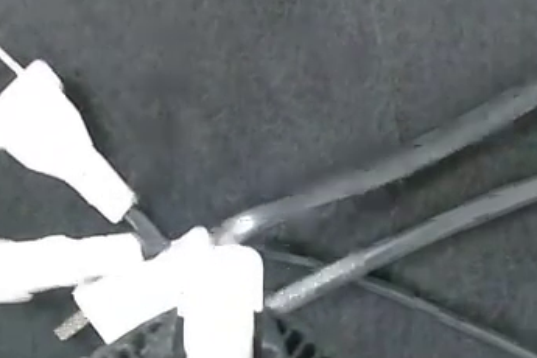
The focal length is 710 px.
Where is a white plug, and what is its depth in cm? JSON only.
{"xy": [7, 271], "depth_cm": 17.4}
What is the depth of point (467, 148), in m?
0.170
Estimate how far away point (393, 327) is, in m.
0.179
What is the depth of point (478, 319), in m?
0.175
